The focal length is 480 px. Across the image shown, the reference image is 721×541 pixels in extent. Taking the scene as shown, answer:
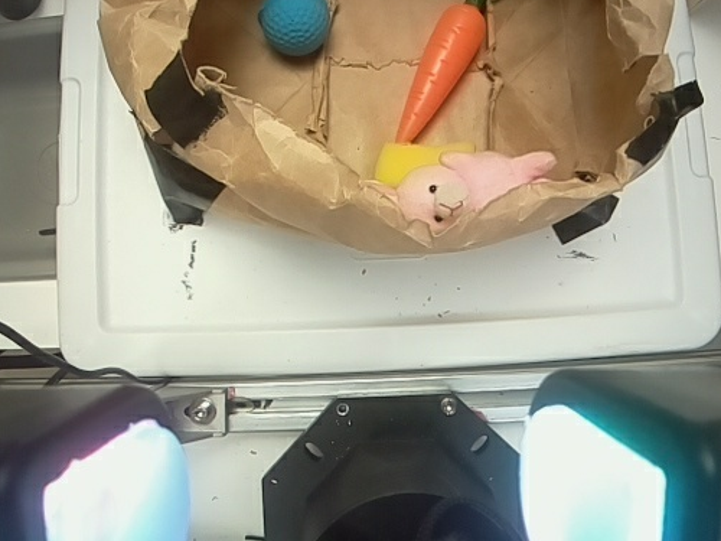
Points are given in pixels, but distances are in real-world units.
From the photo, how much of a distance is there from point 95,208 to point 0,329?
0.107 meters

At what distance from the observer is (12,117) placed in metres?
0.297

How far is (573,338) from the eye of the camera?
29.4 centimetres

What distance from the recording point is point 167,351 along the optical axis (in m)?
0.285

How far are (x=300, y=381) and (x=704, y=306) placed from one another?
0.256m

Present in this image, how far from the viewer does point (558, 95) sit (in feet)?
0.977

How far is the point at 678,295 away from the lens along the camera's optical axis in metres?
0.298

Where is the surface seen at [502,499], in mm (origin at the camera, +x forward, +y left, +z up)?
(273, -81, -130)

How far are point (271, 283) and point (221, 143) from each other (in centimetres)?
12.7

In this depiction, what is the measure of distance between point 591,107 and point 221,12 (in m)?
0.240

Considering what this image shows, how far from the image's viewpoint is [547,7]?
29.5 cm

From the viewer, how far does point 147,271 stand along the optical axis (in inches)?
11.31

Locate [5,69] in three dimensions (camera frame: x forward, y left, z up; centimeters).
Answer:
(29.8, 24.8, 14.0)

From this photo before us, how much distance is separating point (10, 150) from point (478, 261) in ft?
1.045

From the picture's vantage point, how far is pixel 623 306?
0.296m

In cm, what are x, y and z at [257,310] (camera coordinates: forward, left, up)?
(28.9, 6.3, -2.5)

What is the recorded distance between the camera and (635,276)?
297 millimetres

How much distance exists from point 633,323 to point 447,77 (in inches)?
7.43
